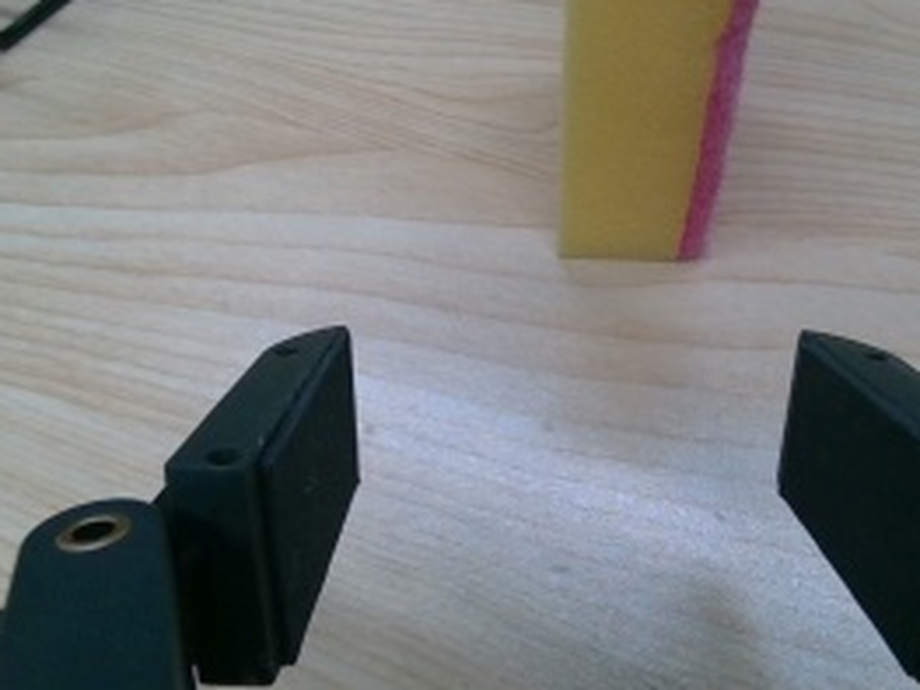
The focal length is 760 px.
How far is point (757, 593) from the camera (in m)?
0.12
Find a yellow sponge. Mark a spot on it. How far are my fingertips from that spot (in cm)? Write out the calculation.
Where the fingertips would meet: at (569, 401), depth ≈ 11.2 cm
Yellow sponge: at (634, 85), depth ≈ 12.7 cm
Forward = object depth - fingertip depth = 12.7 - 11.2 = 1.5 cm
Right of the fingertips ≈ 1.2 cm
Down from the fingertips ≈ -5.2 cm
Straight-line distance = √(forward² + right² + down²) = √(1.5² + 1.2² + (-5.2)²) = 5.5 cm
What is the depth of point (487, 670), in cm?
11.9
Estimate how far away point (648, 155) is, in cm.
13.8
